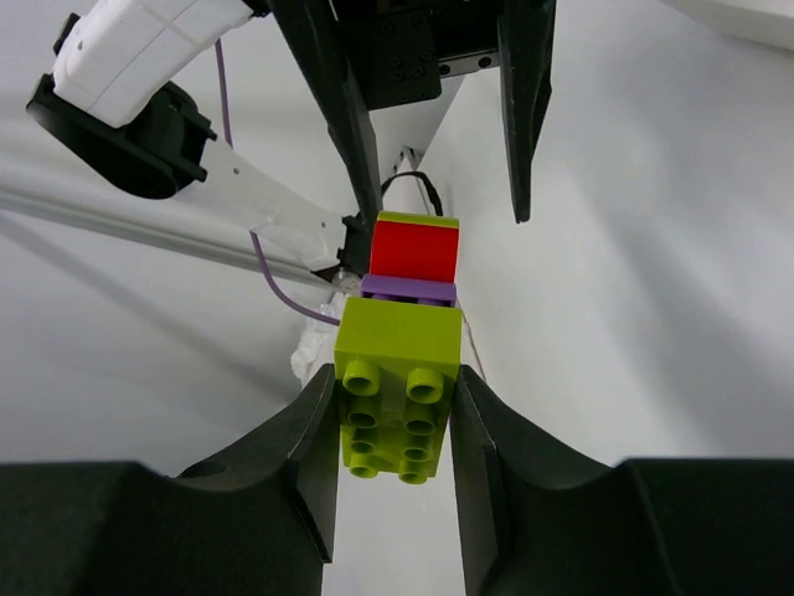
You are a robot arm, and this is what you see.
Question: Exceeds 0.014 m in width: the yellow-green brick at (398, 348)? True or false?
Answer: True.

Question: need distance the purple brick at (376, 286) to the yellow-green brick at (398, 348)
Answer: About 0.045 m.

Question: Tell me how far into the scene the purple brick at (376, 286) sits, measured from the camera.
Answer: About 0.162 m.

